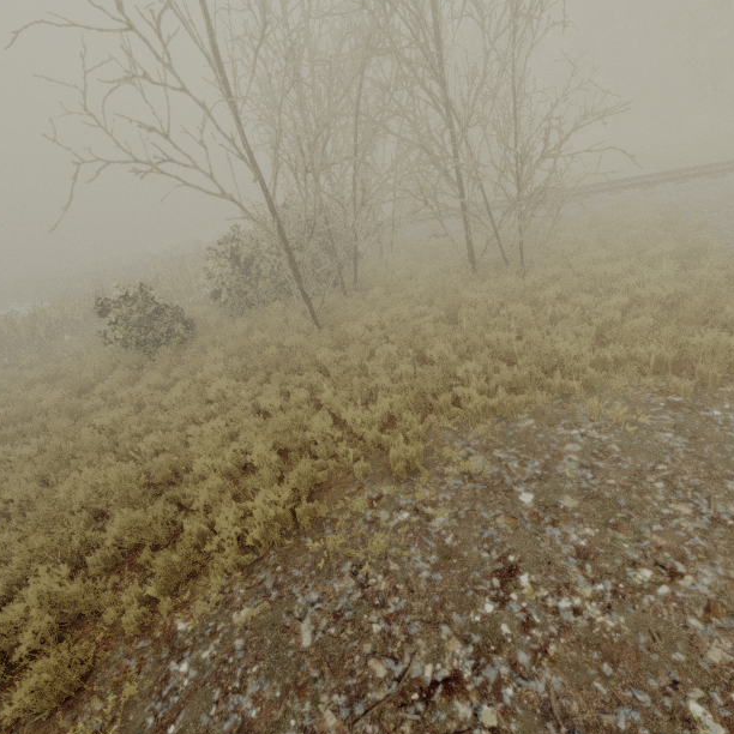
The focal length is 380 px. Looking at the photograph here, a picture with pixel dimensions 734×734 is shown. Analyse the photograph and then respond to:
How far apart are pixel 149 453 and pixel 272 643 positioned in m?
4.51

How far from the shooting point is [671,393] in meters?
5.62

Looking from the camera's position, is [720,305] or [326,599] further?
[720,305]

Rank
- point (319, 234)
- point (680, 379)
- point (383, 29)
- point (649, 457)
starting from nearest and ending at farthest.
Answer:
point (649, 457), point (680, 379), point (383, 29), point (319, 234)

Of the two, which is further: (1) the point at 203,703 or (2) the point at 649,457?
(2) the point at 649,457

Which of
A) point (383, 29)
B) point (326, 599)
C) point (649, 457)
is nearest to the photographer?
point (326, 599)

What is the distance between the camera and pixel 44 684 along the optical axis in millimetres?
3717

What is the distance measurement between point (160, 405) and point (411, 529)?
706cm

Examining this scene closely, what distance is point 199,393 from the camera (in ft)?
27.6

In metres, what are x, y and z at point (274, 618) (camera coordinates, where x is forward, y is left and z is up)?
(4.12, 0.99, -2.67)

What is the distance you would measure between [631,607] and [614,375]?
3823mm

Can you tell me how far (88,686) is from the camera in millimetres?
3963

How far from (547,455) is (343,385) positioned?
148 inches

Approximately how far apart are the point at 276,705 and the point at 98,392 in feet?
30.8

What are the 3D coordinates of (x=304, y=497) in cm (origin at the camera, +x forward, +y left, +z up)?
(525, 86, -177)

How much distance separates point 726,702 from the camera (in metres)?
2.77

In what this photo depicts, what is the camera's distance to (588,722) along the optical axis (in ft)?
9.37

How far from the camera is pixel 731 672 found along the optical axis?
9.52 ft

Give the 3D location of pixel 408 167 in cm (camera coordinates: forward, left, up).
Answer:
(880, -96, 461)

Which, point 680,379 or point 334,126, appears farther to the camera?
point 334,126

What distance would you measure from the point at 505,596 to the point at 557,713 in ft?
2.99

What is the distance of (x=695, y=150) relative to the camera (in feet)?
68.5

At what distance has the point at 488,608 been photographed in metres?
3.69
